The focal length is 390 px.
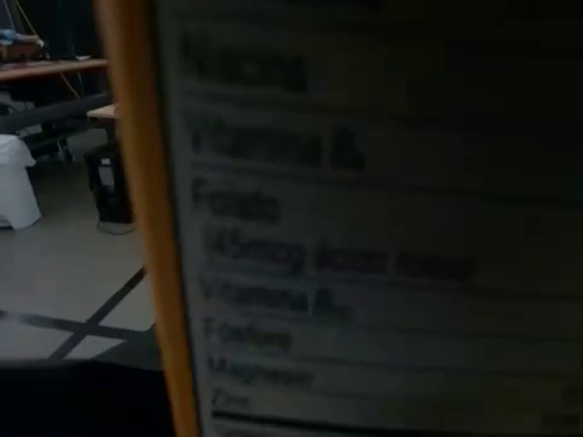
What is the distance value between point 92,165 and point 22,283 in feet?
3.163

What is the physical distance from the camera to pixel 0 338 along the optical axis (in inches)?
81.56

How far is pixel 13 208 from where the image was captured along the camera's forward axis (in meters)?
3.017

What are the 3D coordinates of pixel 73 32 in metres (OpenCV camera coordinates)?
(-2.226, -1.916, 4.261)

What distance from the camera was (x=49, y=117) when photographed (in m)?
3.538

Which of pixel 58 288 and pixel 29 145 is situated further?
pixel 29 145

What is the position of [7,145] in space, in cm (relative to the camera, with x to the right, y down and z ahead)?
(-193.3, -50.4, 288.1)

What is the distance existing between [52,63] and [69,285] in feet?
7.453

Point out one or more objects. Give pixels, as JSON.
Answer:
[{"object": "nutrition panel", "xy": [426, 243]}]

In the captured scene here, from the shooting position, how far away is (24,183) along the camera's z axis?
3.035 metres

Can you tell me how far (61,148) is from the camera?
4.131 metres

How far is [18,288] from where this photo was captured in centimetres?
244.7

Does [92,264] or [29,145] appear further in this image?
[29,145]

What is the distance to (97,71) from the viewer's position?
4.043 metres

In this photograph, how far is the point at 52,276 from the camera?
255.6 cm

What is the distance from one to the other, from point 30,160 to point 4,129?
378mm

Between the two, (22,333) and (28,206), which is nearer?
(22,333)

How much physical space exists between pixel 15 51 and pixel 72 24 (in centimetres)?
90.7
